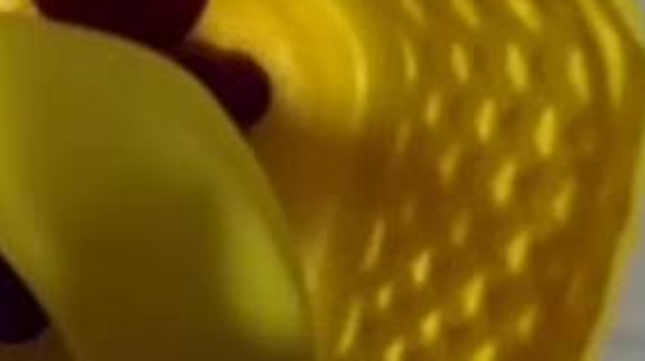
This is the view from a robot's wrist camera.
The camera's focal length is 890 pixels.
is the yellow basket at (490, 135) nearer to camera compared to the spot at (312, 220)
yes

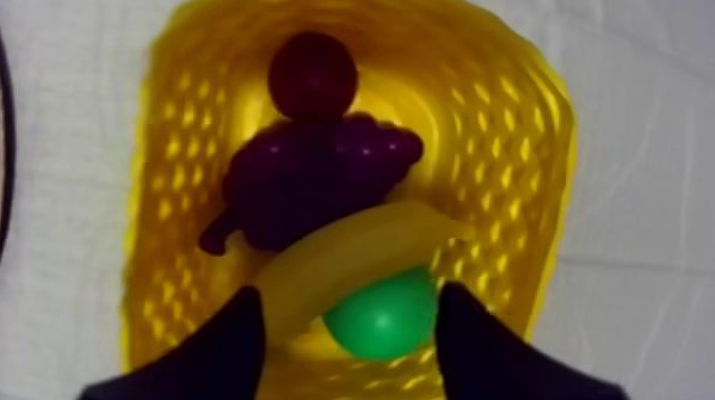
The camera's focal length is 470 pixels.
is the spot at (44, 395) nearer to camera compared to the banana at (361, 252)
no

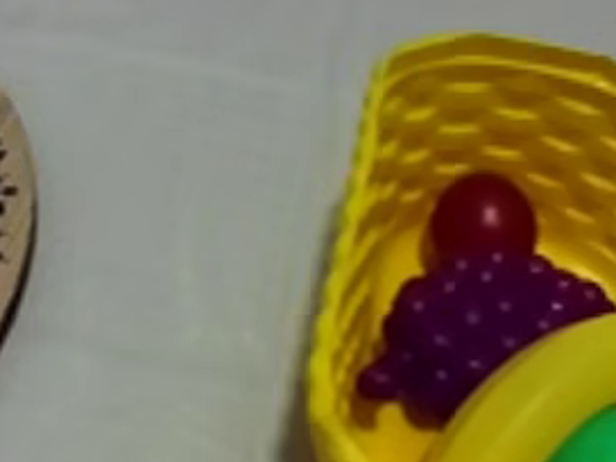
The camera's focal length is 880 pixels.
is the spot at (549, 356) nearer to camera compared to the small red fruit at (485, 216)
yes

